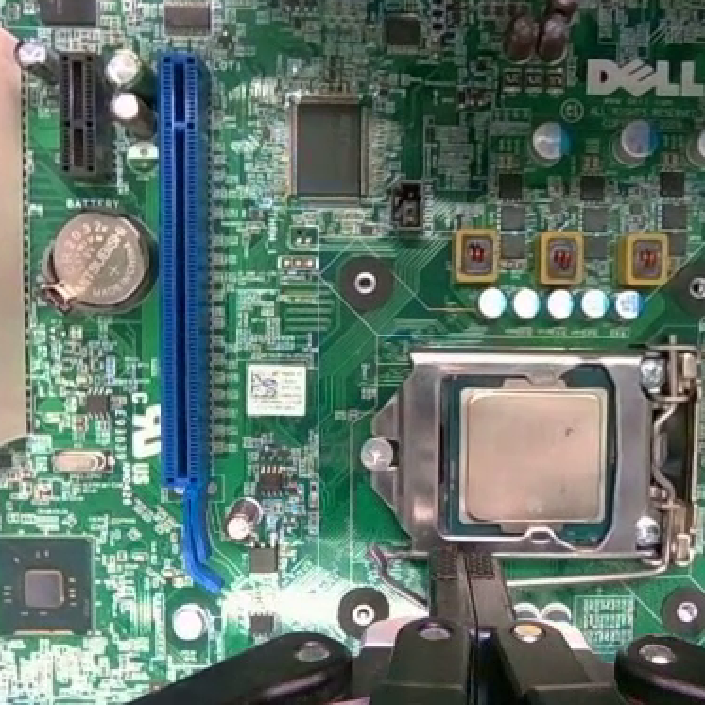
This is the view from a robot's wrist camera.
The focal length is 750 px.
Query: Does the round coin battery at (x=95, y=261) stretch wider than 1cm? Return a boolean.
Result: True
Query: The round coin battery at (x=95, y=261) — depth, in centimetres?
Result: Approximately 16cm
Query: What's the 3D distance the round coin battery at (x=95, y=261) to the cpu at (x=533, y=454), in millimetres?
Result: Approximately 102mm
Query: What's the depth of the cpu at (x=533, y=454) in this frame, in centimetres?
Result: Approximately 16cm
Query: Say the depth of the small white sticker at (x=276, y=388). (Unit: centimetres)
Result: Approximately 17cm
